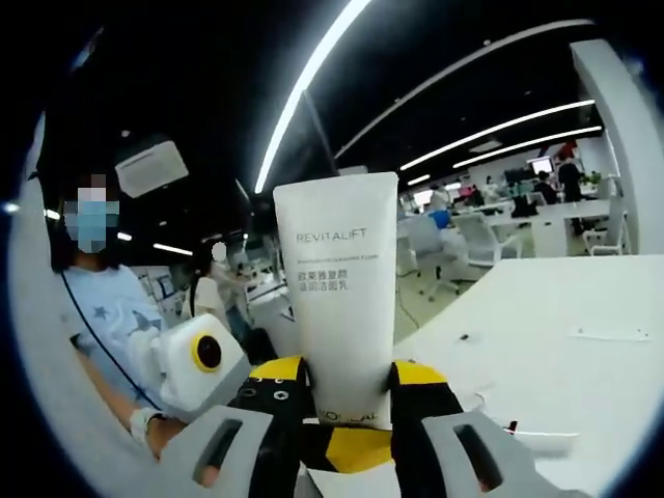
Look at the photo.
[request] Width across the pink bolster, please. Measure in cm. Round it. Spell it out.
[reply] not visible
